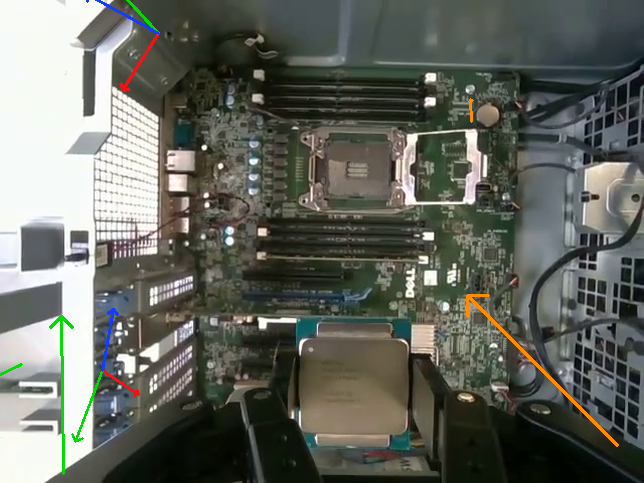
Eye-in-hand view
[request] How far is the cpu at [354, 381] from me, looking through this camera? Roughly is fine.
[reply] It's 6 inches away.
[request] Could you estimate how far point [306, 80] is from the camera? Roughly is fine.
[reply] Somewhere near 14 inches.
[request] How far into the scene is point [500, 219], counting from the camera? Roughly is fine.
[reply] Its depth is about 14 inches.
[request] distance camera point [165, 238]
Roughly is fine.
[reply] Its depth is about 13 inches.
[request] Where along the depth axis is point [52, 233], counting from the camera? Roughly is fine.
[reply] Point [52, 233] sits about 15 inches away.
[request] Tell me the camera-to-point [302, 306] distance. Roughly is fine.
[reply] Estimated at 14 inches.
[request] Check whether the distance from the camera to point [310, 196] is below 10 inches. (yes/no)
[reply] no
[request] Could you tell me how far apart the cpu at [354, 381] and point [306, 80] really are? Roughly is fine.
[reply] ~11 inches
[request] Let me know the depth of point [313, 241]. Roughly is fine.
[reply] Roughly 14 inches.
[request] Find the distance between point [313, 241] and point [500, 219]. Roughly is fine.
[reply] I'd say 7 inches.
